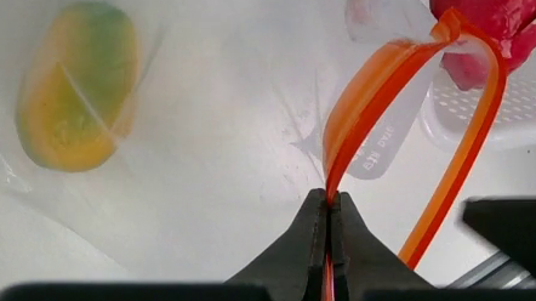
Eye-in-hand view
Operator: From the image, estimate how long the yellow-orange oval fruit really is. Measure in millimetres.
Robot: 117 mm
Operator: please estimate depth for the yellow-orange oval fruit
Measure in millimetres.
Robot: 307 mm
